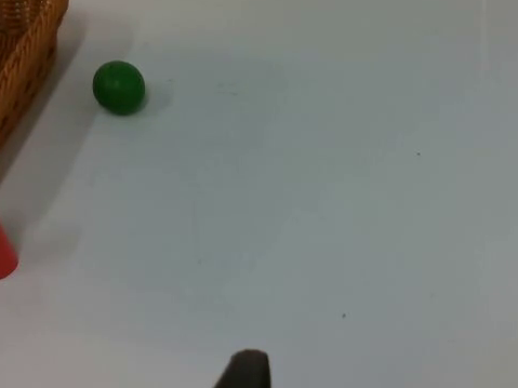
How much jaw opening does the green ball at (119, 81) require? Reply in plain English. I'd put it at 0.041 metres.
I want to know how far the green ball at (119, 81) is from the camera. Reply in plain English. 0.555 metres, roughly.
